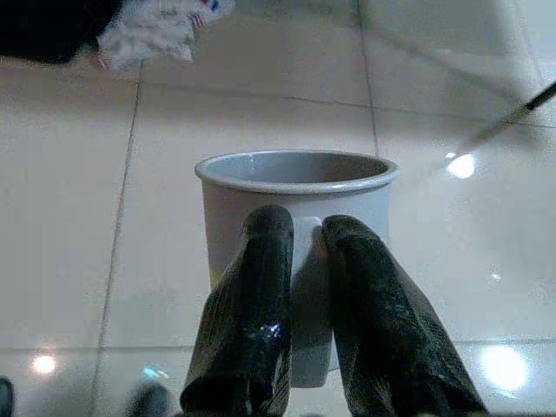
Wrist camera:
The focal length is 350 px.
Pixel (343, 202) lies at roughly 10.7 centimeters from the camera.
The z-distance from the camera to pixel (370, 272) is 6.6 centimeters.
The estimated depth of pixel (349, 109) from the camera is 84.9 centimeters.
As far as I can tell, pixel (538, 28) is 105.9 centimeters from the camera.
